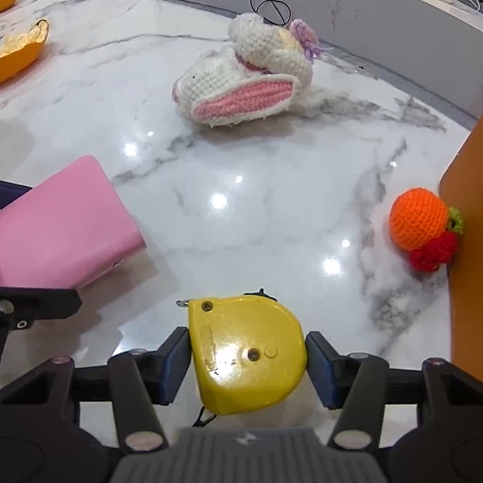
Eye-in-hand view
Sorting items by how far they are from the camera, farthest first, does the orange crocheted ball come after the yellow tape measure?

No.

If the box drawn around the yellow tape measure is expanded until it covers the orange crocheted ball too, which vertical edge of the box stays where it was, the right or left one?

Left.

If you kept only the pixel columns with index below width / 2, would the orange crocheted ball still be visible?

No.

In a depth image where larger numbers mean farther from the camera, which would have the smaller value, the yellow tape measure or the orange crocheted ball?

The yellow tape measure.

